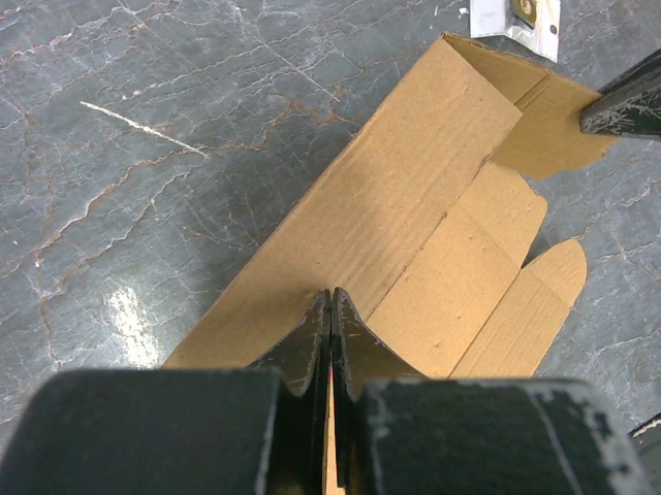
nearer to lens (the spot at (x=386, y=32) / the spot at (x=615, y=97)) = the spot at (x=615, y=97)
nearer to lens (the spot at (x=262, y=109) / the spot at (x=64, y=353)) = the spot at (x=64, y=353)
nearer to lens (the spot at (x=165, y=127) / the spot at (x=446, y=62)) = the spot at (x=446, y=62)
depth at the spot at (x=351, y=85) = 259 mm
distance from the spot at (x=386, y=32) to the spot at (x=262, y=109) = 103 mm
